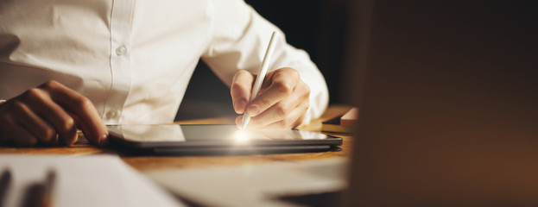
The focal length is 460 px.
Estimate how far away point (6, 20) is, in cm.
71.9
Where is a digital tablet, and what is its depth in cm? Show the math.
Position in the image: (216, 140)
Endpoints: (110, 138), (340, 141)
Span in pixels = sqrt((340 - 110)^2 + (141 - 138)^2) = 230 px
Physical span: about 24.9 cm
Distance = focal length * physical span / span in pixels = 460 * 24.9 / 230 = 49.8 cm
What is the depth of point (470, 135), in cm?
32.6
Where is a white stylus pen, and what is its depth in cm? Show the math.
Position in the image: (261, 76)
Endpoints: (242, 128), (275, 33)
Span in pixels = sqrt((275 - 242)^2 + (128 - 33)^2) = 101 px
Physical span: about 14.1 cm
Distance = focal length * physical span / span in pixels = 460 * 14.1 / 101 = 64.2 cm
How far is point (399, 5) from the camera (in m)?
0.308
